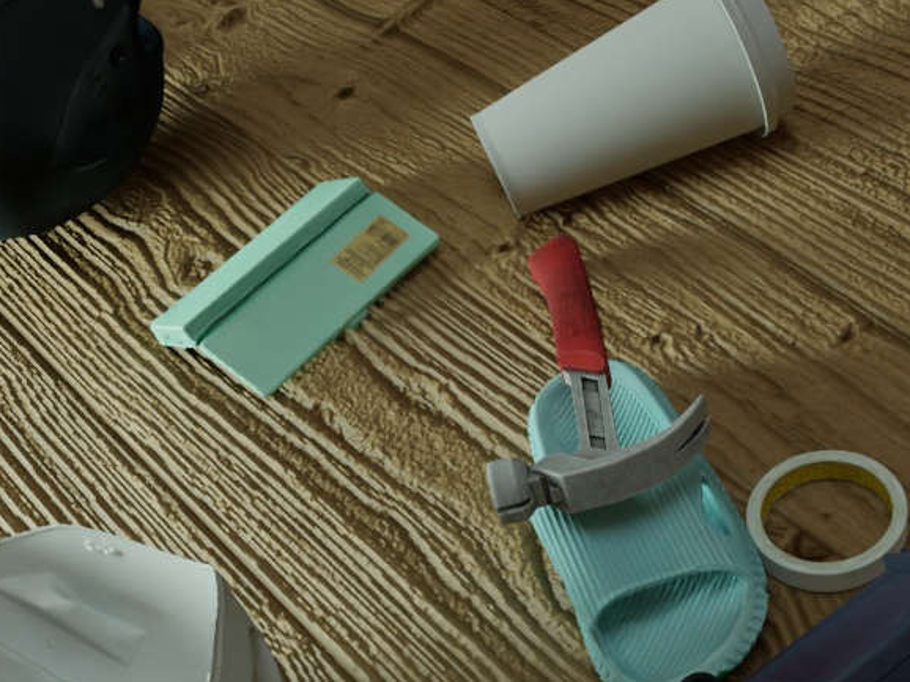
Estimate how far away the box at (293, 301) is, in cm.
106.2
